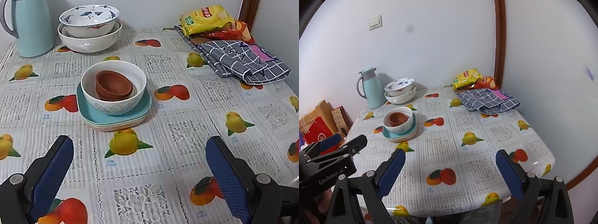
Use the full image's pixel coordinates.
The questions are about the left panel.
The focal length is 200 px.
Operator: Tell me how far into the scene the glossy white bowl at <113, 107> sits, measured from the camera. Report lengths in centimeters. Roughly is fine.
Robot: 34 centimeters
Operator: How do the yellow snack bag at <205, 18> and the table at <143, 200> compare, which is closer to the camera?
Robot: The table
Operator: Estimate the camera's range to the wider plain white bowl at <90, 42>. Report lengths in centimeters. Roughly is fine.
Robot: 51 centimeters
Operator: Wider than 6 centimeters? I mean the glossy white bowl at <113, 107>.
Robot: Yes
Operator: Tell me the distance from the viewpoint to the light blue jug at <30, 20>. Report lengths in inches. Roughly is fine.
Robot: 19 inches
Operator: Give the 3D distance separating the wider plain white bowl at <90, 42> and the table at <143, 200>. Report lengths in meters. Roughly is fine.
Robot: 0.40 meters
